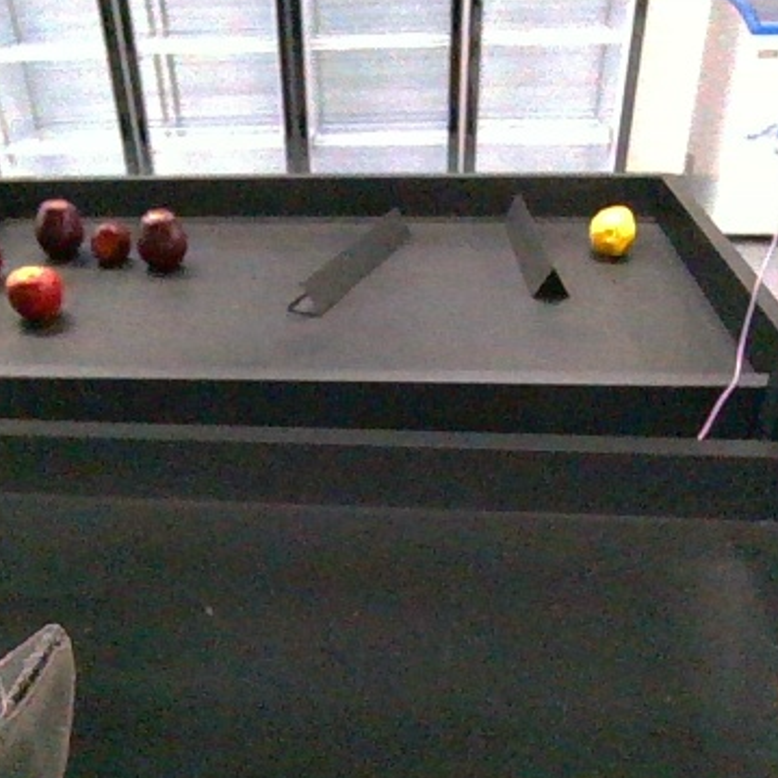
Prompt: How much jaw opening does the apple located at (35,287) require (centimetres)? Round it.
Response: roughly 7 cm

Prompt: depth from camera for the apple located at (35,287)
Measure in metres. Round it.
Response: roughly 1.09 m

